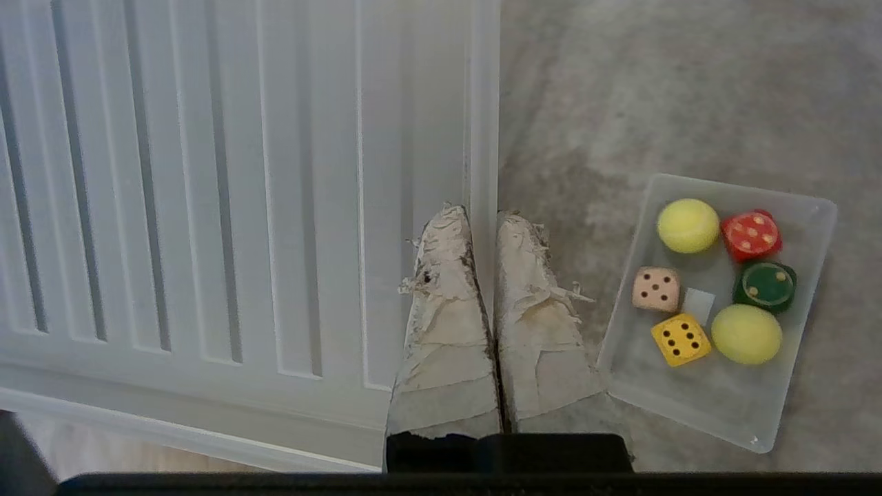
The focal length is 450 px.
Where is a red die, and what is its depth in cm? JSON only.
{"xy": [752, 235], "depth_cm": 51.3}
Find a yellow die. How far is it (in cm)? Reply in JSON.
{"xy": [678, 335], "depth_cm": 52.0}
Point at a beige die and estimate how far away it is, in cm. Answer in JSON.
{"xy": [657, 281], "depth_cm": 53.9}
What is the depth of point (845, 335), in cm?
49.6
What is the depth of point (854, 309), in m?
0.498
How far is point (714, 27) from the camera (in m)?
0.624
